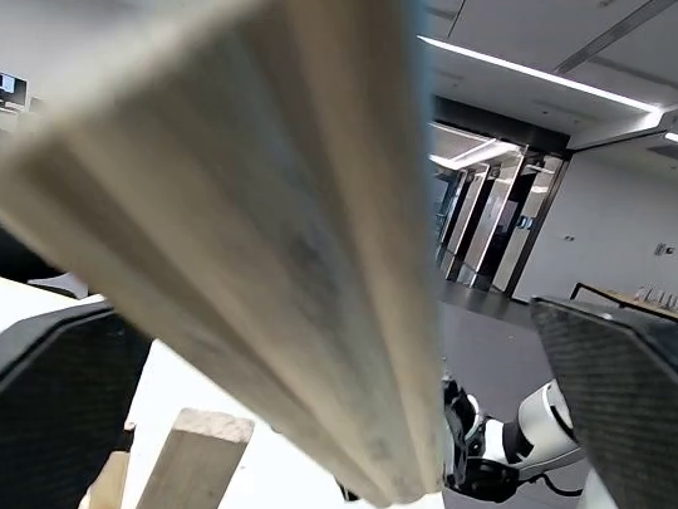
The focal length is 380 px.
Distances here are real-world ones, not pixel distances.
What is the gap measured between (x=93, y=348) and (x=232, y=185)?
0.037 m

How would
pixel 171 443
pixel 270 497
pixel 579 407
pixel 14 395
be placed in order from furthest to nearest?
pixel 270 497
pixel 171 443
pixel 579 407
pixel 14 395

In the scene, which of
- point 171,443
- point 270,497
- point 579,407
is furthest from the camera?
point 270,497

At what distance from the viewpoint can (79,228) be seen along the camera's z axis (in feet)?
0.219

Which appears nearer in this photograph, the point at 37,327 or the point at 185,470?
the point at 37,327

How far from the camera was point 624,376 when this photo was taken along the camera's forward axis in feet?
0.196

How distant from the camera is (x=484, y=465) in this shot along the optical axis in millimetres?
439

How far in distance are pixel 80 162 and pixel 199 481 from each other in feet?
0.578

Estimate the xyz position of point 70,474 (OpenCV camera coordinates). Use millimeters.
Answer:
(-43, 35, 59)

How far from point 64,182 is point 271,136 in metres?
0.035

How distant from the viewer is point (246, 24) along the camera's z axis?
0.207 feet

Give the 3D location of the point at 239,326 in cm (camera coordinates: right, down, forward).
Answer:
(-2.1, 1.5, 7.8)

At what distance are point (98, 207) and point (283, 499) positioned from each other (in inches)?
18.08

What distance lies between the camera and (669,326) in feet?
0.197

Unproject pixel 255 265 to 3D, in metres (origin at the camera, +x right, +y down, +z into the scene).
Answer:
(-0.016, 0.002, 0.072)

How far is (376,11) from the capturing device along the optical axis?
0.066 metres

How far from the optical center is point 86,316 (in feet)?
0.211

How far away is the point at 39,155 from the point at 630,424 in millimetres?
103

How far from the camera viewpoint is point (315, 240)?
0.239 ft

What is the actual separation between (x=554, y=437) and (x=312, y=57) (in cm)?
46.3

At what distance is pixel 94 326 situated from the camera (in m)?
0.065

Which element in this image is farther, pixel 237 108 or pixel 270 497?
pixel 270 497

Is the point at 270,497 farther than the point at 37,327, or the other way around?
the point at 270,497
